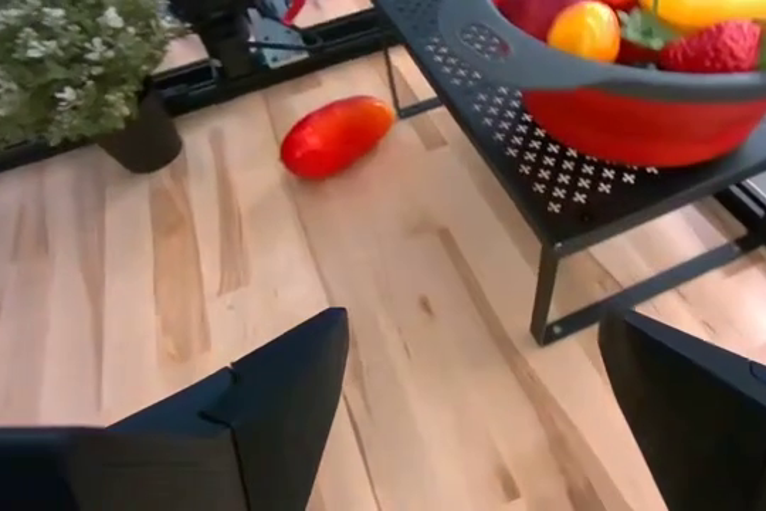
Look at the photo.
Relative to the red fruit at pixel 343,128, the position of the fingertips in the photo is lower.
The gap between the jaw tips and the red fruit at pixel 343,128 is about 0.375 metres.
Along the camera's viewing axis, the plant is 0.360 metres out.
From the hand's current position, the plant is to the left.
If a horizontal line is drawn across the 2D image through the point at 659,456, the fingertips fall above it.
